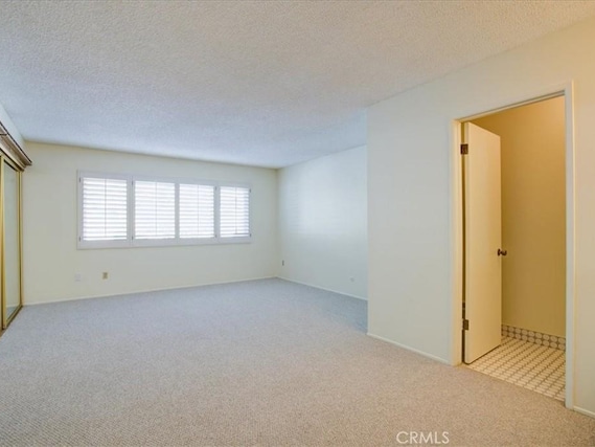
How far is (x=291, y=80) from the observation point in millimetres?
2704

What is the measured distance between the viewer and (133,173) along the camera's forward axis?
212 inches

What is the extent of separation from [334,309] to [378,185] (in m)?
1.98

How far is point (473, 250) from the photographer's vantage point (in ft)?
8.96

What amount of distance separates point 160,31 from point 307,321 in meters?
3.17

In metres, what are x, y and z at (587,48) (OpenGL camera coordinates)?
(1.75, 1.06, -1.97)

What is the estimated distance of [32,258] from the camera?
4.61 m

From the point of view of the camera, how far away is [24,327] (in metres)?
3.54

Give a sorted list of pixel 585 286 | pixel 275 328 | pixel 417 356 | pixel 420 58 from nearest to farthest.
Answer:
pixel 585 286 → pixel 420 58 → pixel 417 356 → pixel 275 328

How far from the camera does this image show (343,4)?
5.84 ft

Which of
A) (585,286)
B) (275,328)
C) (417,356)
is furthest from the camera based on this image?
(275,328)

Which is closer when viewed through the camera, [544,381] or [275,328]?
[544,381]

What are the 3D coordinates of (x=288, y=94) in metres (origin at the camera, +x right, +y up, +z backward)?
(-0.09, 1.22, -3.01)

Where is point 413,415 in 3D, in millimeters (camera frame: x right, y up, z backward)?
(705, -1166, -1953)

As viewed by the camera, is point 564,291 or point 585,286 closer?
point 585,286

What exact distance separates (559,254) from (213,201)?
5275mm

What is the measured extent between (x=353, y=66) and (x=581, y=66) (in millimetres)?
1418

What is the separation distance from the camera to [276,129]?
4.08 metres

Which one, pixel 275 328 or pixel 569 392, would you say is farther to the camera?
pixel 275 328

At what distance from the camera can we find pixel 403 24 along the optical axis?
6.45 ft

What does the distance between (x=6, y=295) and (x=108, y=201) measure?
1.95 metres

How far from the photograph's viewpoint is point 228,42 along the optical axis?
6.96 feet

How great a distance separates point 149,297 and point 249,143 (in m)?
2.90
